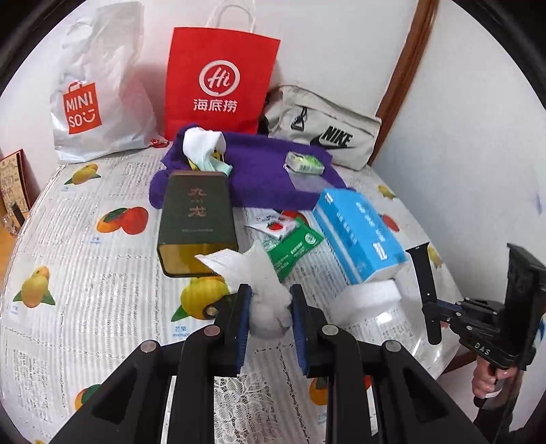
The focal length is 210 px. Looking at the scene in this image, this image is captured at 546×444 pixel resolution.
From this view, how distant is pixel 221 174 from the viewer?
10.22 inches

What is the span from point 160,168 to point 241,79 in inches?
10.00

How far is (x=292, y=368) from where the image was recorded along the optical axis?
184mm

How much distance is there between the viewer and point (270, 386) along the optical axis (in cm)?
16.6

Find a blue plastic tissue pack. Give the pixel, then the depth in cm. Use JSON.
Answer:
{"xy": [358, 232], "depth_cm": 26.8}

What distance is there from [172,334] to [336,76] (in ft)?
2.462

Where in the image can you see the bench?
(85, 273)

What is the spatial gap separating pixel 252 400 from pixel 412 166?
79.3cm

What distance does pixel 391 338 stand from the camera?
0.230m

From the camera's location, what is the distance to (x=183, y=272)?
0.213 m

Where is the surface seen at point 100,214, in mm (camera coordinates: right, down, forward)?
(-253, -34, 236)

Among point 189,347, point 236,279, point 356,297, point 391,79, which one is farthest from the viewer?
point 391,79

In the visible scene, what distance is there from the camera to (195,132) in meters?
0.291

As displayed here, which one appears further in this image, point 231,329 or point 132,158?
point 132,158

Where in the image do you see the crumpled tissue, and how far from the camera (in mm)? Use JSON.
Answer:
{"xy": [264, 290], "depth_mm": 119}

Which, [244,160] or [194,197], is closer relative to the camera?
[194,197]

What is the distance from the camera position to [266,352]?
0.624ft

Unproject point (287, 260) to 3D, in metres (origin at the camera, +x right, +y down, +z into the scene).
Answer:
(0.023, 0.030, 0.274)

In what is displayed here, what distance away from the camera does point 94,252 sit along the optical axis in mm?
199

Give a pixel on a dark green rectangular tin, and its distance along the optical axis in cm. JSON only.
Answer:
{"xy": [196, 222], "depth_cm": 19.8}

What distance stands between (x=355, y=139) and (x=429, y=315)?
1.581ft
